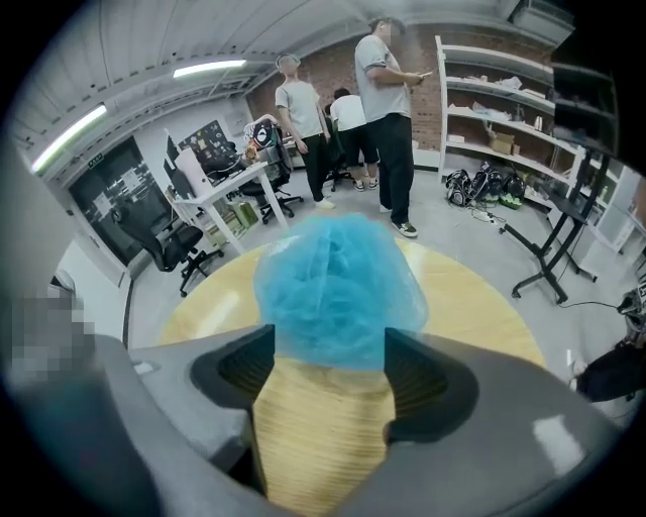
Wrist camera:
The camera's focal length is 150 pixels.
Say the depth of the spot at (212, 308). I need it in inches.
8.5 in
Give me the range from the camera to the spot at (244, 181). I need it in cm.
100.1 cm
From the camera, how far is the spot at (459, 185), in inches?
49.0 in
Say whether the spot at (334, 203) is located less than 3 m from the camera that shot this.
yes
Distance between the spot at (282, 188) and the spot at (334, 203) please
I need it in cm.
152.1 cm
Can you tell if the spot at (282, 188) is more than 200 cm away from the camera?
yes
